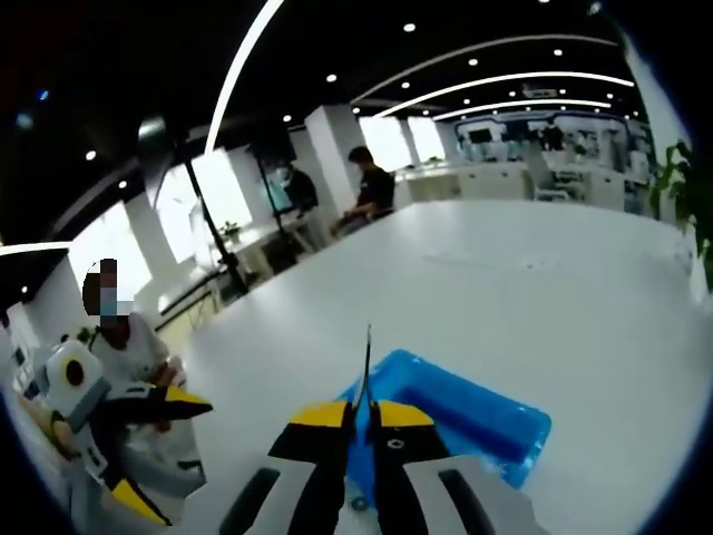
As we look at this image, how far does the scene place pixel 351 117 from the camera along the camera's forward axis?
10.446ft

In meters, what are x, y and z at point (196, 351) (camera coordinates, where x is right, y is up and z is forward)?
(-0.400, -0.163, 0.465)

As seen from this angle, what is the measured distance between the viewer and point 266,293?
0.65 meters

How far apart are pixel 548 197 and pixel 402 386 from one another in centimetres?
181.4

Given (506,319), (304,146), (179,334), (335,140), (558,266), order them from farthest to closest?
(304,146) → (335,140) → (179,334) → (558,266) → (506,319)

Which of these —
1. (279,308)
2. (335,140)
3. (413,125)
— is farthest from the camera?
(413,125)

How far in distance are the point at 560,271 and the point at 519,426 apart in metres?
0.34

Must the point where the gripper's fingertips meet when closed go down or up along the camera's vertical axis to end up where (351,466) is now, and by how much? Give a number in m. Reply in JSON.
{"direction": "down", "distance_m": 0.106}

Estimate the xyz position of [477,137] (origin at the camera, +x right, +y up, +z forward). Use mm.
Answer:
(2525, 3159, 3852)

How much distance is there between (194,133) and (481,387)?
3.88 metres

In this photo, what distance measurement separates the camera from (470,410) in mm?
175

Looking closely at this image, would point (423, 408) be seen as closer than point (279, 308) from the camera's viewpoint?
Yes

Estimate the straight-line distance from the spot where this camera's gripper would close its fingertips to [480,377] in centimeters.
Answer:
16.9

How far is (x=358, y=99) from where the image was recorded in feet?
10.31

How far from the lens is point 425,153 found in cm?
501.4

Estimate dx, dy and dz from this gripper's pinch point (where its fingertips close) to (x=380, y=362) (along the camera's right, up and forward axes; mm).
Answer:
(17, -16, 102)

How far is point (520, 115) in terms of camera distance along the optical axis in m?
2.97

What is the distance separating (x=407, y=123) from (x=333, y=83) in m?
2.79

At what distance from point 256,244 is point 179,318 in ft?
8.02

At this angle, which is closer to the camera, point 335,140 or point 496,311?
point 496,311

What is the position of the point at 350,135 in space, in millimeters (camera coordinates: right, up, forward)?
(-141, 2421, 3256)

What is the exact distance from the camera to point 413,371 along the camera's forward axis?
0.729 feet

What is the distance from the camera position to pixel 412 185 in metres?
3.03

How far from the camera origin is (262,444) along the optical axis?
22.0cm

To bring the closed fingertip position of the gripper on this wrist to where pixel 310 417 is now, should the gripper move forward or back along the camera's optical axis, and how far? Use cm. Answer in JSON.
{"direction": "back", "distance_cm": 4.5}

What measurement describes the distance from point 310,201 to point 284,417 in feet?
7.23

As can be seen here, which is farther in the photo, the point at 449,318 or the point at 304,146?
the point at 304,146
